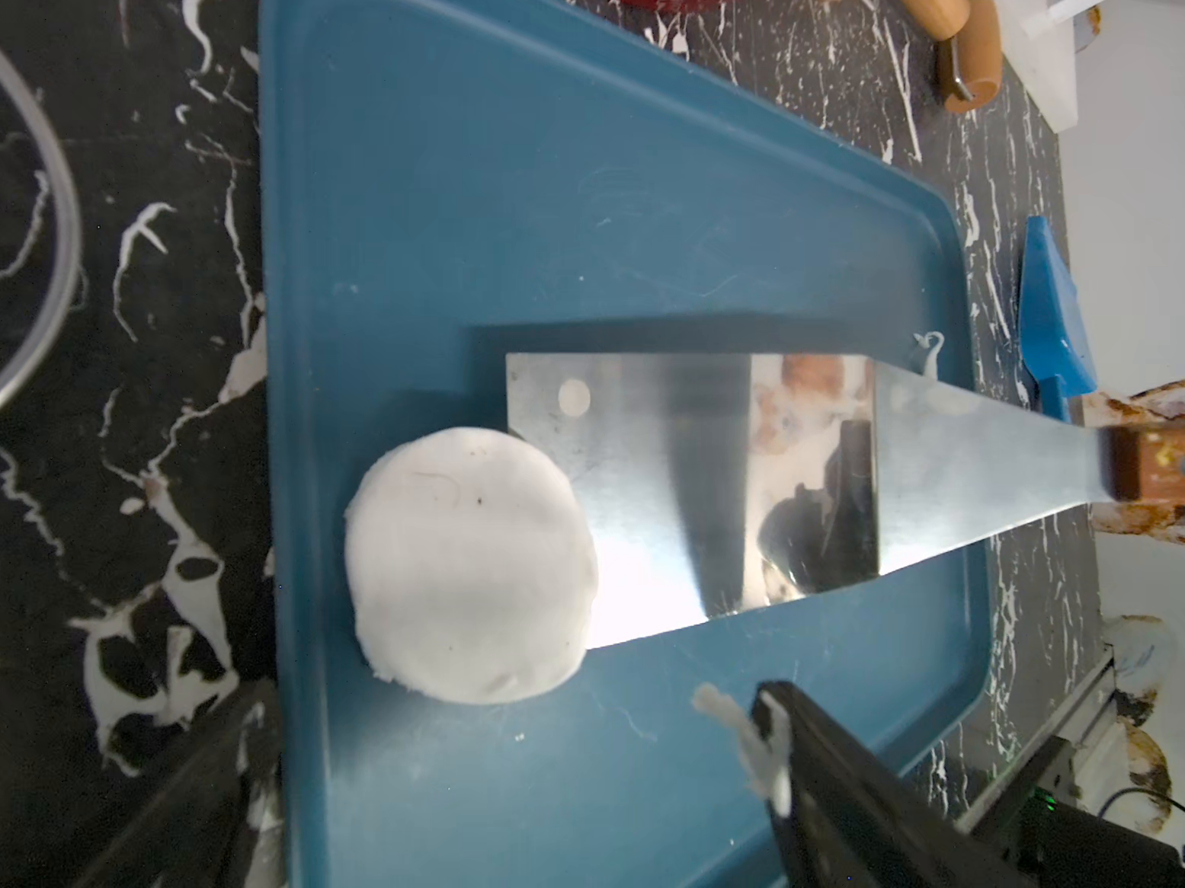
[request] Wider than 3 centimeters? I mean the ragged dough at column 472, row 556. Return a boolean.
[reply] True
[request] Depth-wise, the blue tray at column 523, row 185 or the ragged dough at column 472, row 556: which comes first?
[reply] In this photo, of the blue tray at column 523, row 185 and the ragged dough at column 472, row 556, the one closer to the camera is the ragged dough.
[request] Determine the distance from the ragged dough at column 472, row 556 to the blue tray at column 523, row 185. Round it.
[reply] The distance separating the ragged dough at column 472, row 556 and the blue tray at column 523, row 185 is roughly 10 centimeters.
